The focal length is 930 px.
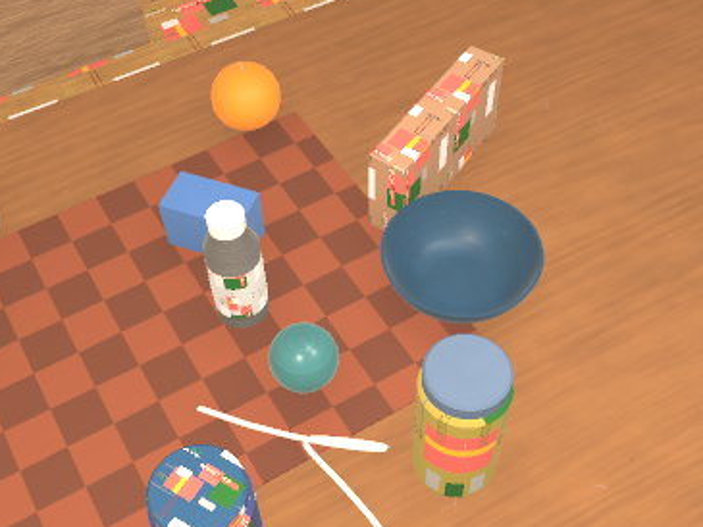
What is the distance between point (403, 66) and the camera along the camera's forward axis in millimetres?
999

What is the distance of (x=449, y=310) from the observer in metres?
0.796

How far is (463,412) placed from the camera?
593 mm

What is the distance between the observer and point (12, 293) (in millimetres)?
823

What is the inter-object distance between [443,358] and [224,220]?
0.209m

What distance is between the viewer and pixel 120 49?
2.376 metres

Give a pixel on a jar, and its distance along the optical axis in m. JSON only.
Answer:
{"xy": [461, 414], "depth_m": 0.596}

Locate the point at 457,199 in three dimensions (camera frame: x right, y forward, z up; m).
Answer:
(0.094, 0.827, 0.057)

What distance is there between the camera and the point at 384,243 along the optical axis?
78.9 cm

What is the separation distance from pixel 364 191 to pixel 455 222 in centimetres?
10.2

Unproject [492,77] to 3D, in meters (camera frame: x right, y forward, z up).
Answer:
(0.129, 0.858, 0.171)

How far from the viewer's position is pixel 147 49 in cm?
239.9

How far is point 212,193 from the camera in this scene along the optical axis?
0.818 meters
